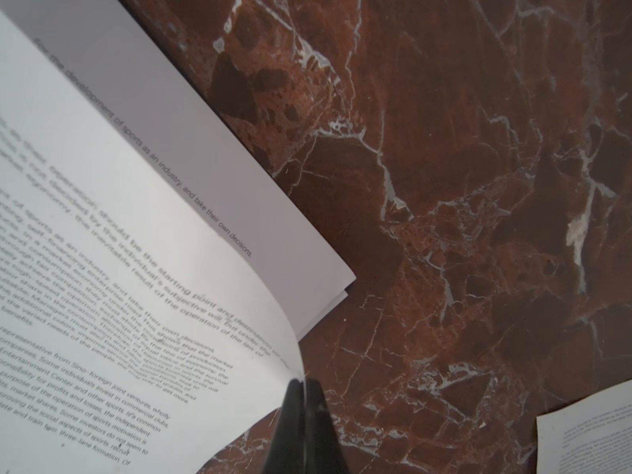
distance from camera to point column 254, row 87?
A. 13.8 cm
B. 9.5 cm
A
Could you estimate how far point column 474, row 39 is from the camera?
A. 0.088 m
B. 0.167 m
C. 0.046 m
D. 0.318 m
B
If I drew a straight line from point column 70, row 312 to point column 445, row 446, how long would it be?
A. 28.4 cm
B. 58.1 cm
A
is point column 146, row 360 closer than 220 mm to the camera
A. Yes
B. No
A
